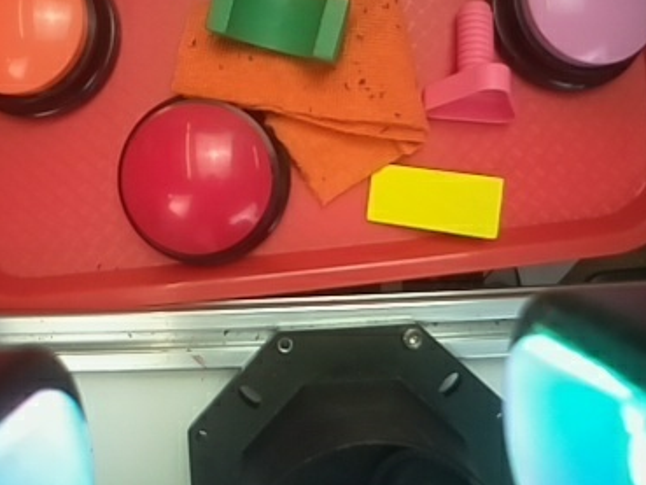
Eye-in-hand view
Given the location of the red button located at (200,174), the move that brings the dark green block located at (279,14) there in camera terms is 36 mm to the left, 77 mm down and 11 mm back.
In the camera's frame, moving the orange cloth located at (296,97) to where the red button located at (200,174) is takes 44 mm to the left, 38 mm down and 16 mm back.
